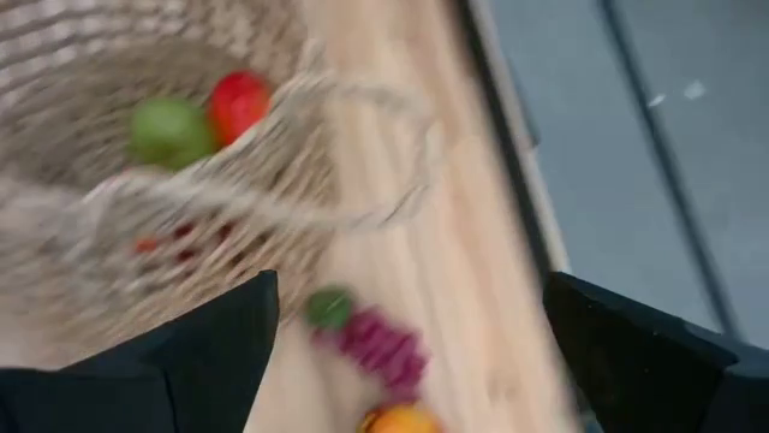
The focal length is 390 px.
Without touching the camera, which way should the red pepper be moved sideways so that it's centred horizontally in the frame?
right
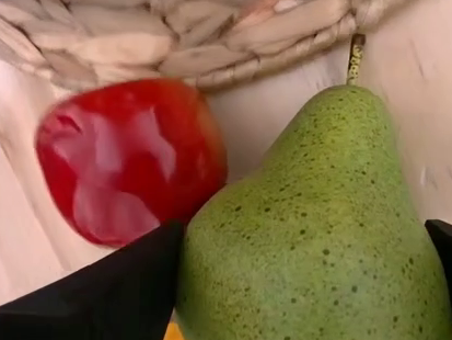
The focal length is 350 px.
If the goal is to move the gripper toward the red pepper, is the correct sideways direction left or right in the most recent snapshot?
left
